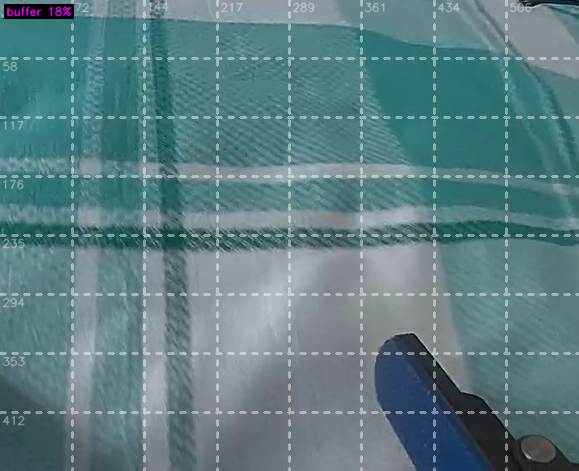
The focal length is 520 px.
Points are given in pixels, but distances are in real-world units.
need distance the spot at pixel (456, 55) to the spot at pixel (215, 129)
12.5 cm.
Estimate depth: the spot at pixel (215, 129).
15.5 cm.
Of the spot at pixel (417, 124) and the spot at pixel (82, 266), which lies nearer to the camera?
The spot at pixel (82, 266).
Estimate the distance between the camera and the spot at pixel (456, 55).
21.4 cm.
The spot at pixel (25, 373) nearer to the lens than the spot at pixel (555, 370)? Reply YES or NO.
YES.
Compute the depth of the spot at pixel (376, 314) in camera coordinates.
13.6 cm.
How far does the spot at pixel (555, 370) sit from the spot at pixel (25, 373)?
15.0 cm.
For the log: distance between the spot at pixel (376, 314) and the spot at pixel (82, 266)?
7.7 cm.
